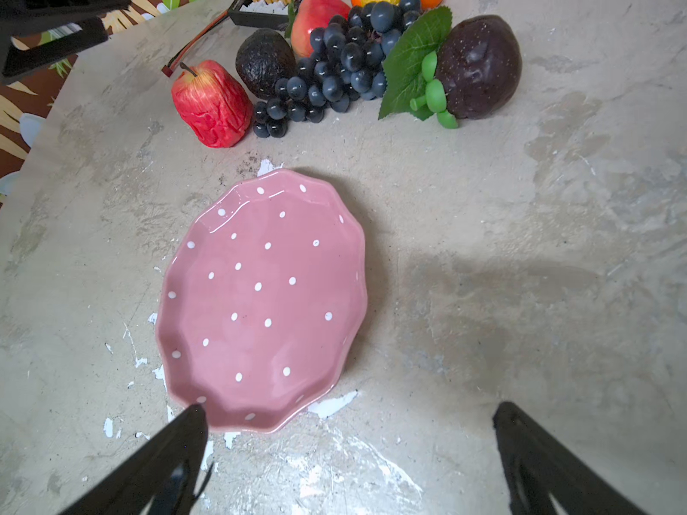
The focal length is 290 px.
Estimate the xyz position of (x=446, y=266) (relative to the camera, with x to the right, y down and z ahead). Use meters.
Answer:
(0.073, 0.006, 0.204)

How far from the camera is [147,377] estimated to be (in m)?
0.275

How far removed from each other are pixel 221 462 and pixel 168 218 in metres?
0.244

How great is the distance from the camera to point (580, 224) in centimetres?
18.2

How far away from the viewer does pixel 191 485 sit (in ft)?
0.289

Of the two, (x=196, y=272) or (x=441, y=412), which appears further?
(x=196, y=272)

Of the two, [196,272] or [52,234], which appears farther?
[52,234]

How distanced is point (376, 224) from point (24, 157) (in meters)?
0.752

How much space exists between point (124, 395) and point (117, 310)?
0.291ft

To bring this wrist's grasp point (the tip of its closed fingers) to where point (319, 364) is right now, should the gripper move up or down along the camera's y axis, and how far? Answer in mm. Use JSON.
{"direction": "down", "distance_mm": 20}

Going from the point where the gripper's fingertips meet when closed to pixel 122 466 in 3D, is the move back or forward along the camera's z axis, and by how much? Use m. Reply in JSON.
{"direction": "back", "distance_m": 0.025}

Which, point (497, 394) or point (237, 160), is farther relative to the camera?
point (237, 160)

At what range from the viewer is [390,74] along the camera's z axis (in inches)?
8.51

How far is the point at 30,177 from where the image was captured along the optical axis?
504 millimetres

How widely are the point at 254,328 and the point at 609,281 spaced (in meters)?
0.241

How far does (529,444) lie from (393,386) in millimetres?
123

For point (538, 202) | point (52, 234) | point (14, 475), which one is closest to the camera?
point (538, 202)

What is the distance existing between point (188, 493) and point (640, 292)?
231mm

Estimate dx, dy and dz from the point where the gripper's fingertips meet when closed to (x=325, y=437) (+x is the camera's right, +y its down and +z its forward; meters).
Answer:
(-0.014, 0.065, 0.105)

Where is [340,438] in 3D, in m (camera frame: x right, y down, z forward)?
(-0.002, 0.114, 0.196)

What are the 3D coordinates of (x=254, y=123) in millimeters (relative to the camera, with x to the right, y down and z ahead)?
(-93, -131, 304)

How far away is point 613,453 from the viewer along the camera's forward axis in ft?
0.479

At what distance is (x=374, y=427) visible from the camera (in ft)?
0.624

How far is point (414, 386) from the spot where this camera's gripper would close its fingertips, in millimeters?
107

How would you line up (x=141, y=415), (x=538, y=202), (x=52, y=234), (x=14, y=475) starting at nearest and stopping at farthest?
(x=538, y=202) < (x=141, y=415) < (x=14, y=475) < (x=52, y=234)

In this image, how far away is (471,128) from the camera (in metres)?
0.230

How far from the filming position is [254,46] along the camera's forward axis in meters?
0.276
